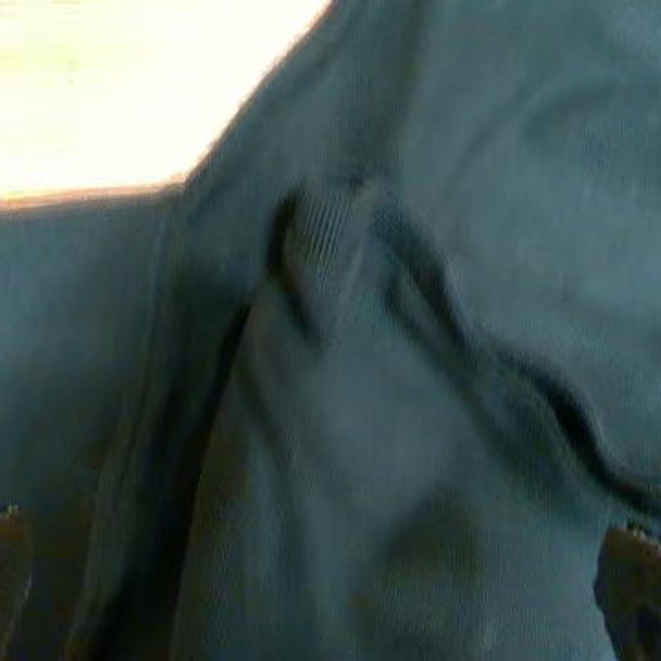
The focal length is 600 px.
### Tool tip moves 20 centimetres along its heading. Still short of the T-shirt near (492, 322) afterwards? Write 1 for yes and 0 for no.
0

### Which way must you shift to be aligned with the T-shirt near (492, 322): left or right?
right

